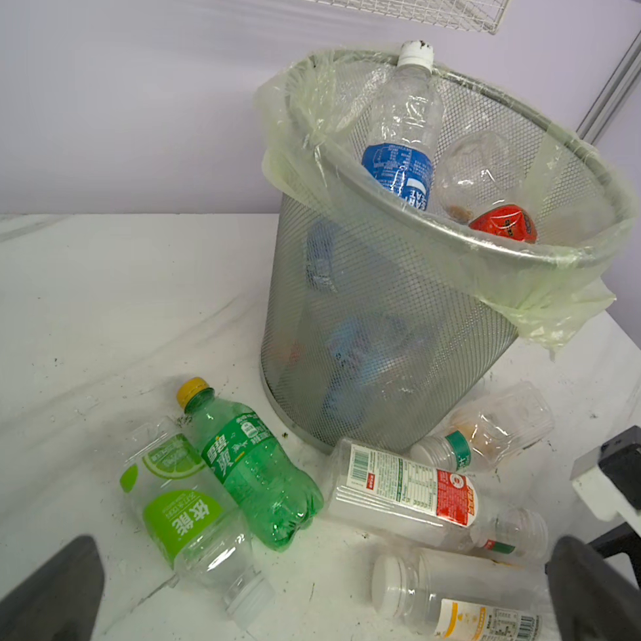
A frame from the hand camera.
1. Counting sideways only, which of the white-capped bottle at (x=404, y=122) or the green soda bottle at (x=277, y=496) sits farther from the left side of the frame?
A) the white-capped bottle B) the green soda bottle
A
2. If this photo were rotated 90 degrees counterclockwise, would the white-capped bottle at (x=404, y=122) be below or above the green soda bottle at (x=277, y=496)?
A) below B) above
B
